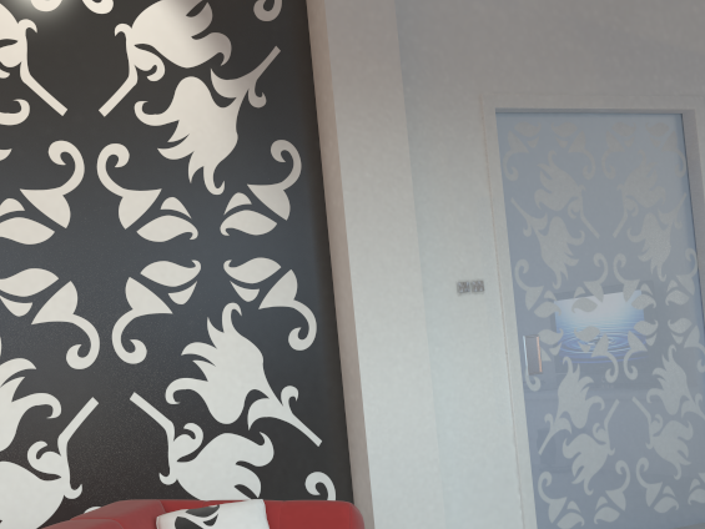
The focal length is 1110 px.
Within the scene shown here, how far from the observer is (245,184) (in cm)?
546

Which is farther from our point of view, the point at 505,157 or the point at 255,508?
the point at 505,157

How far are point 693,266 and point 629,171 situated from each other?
719mm

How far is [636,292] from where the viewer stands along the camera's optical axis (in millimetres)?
6622

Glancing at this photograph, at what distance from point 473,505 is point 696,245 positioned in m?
2.25

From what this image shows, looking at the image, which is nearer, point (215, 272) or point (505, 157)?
point (215, 272)

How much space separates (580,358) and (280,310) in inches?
75.7

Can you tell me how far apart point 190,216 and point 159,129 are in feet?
1.45

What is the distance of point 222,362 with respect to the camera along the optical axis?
209 inches

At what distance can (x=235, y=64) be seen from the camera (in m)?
5.51

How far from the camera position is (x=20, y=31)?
5033 millimetres

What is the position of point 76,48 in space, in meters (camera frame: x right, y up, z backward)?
(-1.29, 1.01, -5.14)

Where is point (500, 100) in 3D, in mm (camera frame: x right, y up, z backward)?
(812, 899, -6188)

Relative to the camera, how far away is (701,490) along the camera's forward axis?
669 cm

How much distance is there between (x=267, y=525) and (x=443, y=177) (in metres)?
2.63

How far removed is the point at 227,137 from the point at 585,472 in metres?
2.78

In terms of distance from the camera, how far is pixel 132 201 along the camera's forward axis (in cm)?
519

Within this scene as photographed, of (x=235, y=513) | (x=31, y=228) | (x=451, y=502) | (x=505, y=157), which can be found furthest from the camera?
(x=505, y=157)

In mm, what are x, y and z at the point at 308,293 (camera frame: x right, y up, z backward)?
(-220, -148, -5549)

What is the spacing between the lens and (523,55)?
632 centimetres

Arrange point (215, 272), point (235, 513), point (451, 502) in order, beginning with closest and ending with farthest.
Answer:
point (235, 513), point (215, 272), point (451, 502)

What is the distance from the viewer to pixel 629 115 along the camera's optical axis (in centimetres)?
674

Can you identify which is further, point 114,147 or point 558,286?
point 558,286
